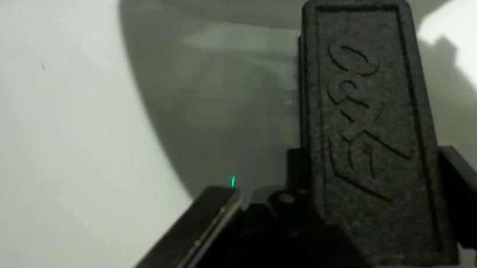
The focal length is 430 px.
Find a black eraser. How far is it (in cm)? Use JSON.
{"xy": [368, 119], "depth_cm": 15.9}
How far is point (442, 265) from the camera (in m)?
0.13
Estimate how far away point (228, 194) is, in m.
0.12
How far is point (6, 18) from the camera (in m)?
0.25
